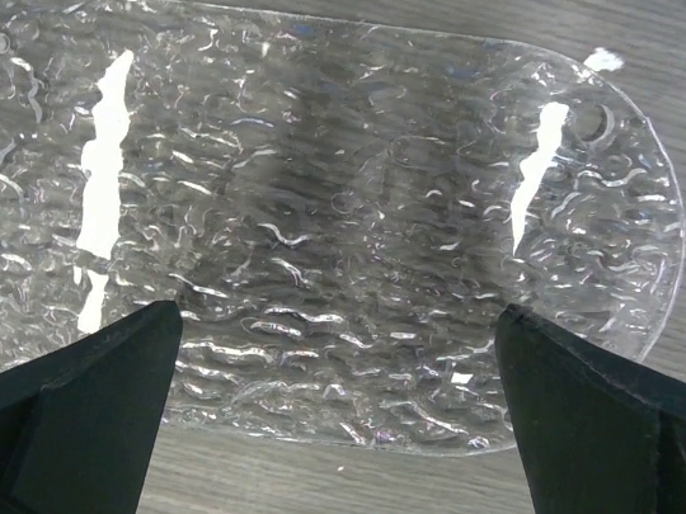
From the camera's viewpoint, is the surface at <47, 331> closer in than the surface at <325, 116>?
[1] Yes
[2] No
[2] No
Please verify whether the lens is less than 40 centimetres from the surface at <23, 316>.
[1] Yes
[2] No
[1] Yes
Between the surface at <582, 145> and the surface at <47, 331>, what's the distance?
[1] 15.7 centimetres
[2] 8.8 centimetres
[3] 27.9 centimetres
[1] 15.7 centimetres
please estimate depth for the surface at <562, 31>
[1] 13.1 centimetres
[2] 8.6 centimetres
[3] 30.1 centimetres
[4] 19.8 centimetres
[1] 13.1 centimetres
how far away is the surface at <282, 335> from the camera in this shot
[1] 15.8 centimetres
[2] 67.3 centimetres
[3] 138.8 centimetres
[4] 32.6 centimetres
[1] 15.8 centimetres
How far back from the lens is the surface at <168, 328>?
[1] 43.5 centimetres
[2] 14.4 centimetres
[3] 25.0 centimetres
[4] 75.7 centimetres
[2] 14.4 centimetres
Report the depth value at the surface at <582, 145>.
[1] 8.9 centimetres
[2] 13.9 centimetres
[2] 13.9 centimetres
